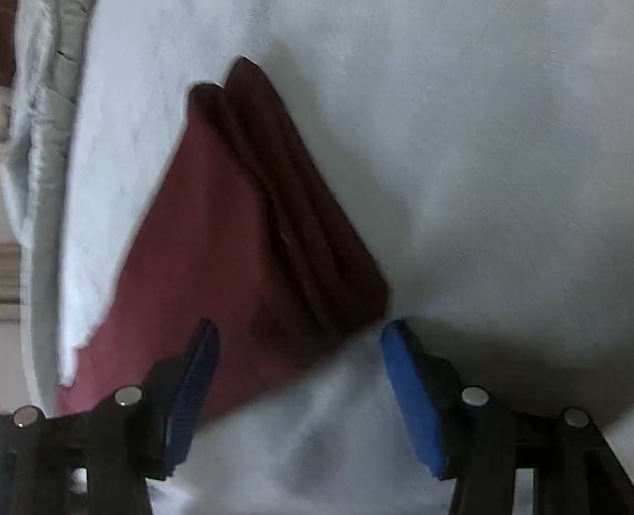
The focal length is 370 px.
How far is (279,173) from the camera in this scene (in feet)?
0.451

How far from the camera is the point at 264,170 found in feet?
0.465

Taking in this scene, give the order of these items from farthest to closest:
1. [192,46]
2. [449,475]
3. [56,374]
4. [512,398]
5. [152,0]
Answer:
1. [56,374]
2. [152,0]
3. [192,46]
4. [512,398]
5. [449,475]

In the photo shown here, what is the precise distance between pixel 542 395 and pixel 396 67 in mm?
109

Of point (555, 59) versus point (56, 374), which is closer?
point (555, 59)

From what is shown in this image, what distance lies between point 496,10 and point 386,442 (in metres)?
0.148

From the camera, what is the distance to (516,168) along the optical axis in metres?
0.084

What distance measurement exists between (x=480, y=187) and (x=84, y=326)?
621mm

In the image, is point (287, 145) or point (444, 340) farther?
point (287, 145)

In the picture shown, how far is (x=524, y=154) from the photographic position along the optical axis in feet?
0.270

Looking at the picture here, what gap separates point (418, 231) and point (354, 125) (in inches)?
1.73

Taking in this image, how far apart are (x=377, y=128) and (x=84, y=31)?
1177 mm

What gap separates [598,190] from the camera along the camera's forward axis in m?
0.069

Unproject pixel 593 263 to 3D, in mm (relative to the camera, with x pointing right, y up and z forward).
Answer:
(68, -3, 71)

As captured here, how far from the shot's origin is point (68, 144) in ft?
2.541

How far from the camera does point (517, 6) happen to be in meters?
0.075

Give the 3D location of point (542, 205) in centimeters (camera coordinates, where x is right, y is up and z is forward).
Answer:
(5.8, 1.3, 8.0)

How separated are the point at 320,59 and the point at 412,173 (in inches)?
2.50

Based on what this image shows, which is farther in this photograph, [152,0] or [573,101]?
[152,0]

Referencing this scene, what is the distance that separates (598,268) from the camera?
0.070 metres

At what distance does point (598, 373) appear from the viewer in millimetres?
70

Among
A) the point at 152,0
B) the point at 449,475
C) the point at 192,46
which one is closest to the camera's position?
the point at 449,475

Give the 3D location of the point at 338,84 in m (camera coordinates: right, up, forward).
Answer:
(0.008, 0.063, 0.124)
